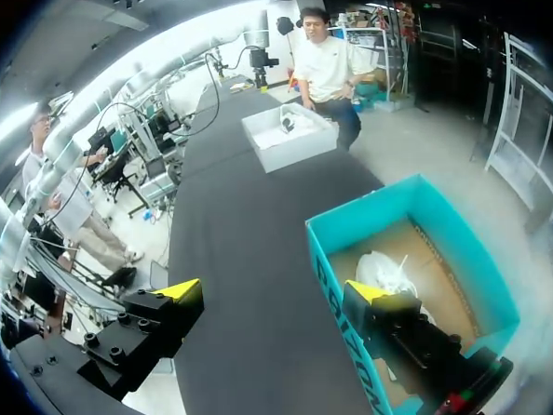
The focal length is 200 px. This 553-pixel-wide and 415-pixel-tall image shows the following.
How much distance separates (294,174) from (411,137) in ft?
7.279

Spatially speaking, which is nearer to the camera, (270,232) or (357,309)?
(357,309)

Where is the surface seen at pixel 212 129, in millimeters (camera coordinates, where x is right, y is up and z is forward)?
(-418, 513, 1177)

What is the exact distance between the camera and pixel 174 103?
3571mm

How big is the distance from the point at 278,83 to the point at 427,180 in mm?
5099

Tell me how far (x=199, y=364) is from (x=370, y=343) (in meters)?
0.435

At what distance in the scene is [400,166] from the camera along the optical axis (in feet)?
5.426

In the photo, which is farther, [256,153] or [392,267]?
[256,153]

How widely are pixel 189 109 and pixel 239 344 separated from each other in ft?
15.443

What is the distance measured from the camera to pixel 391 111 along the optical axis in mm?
2483

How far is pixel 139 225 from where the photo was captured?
1970 mm

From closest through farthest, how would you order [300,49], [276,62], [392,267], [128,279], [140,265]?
[392,267] < [276,62] < [128,279] < [300,49] < [140,265]

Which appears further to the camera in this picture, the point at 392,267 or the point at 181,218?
the point at 181,218

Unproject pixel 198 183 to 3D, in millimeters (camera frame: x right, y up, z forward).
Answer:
(-323, 100, 772)

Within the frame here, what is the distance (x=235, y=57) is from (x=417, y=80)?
12.903 ft

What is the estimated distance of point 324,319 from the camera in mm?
342

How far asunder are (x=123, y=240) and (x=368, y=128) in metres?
3.420

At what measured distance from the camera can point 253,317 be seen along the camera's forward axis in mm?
377

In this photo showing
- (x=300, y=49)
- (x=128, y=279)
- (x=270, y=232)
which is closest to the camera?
(x=270, y=232)

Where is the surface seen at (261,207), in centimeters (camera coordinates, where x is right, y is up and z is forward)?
(-4.7, 0.2, 59.4)

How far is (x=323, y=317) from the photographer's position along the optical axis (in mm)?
345

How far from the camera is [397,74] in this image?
226.4cm

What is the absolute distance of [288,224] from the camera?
0.527 meters
